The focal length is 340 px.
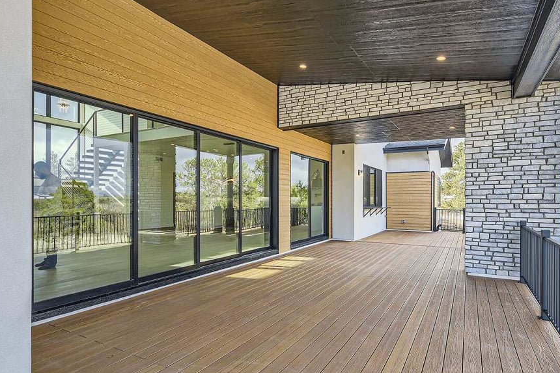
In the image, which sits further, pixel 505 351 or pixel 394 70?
pixel 394 70

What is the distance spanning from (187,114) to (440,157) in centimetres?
1229

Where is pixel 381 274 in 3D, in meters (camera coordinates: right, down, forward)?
(1.67, 1.43, 5.37)

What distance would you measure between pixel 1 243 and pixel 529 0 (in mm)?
4468

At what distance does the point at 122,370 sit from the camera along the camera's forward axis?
8.12ft

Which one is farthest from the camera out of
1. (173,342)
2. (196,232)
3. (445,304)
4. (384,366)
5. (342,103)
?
(342,103)

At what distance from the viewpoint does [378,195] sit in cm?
1170

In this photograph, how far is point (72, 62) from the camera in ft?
11.6

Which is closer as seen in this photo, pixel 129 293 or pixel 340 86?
pixel 129 293

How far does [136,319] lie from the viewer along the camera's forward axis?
11.3ft

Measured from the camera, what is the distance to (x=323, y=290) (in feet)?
14.7

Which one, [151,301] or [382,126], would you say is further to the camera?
[382,126]

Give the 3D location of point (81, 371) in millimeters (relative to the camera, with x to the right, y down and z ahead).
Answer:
(-1403, 1313, 2464)

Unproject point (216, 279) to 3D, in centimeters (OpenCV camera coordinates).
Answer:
(-92, 137, 502)

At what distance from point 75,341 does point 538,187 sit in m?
5.99

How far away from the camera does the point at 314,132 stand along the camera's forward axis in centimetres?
797

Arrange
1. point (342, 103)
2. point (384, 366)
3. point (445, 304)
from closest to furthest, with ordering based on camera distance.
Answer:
point (384, 366) → point (445, 304) → point (342, 103)

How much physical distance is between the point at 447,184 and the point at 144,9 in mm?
27377

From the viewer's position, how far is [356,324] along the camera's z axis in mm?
3267

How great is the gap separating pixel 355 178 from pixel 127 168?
6.77 m

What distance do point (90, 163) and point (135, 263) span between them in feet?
4.24

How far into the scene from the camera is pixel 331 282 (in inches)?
193

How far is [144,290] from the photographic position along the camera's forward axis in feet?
14.1
